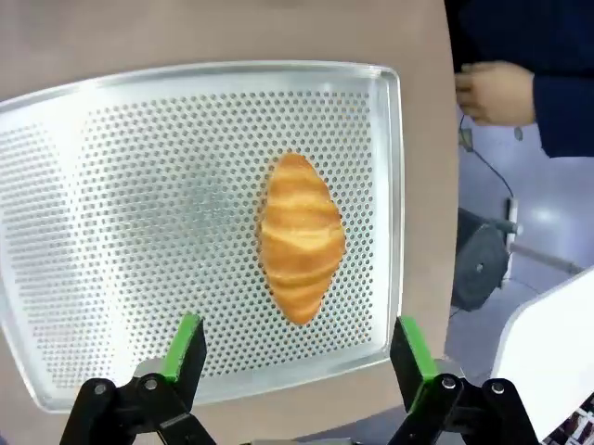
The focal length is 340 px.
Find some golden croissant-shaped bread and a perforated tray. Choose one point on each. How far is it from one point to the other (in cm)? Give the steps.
Golden croissant-shaped bread: pixel (302, 232), depth ≈ 24.8 cm
Perforated tray: pixel (135, 173), depth ≈ 24.7 cm
Difference in the image plane ≈ 14.2 cm
Depth difference = 24.8 − 24.7 = 0.1 cm
Straight-line distance = √(difference in the image plane² + depth difference²) = √(14.2² + 0.1²) = 14.2 cm
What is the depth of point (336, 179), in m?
0.299
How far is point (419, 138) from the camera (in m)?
0.316
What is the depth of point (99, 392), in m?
0.079
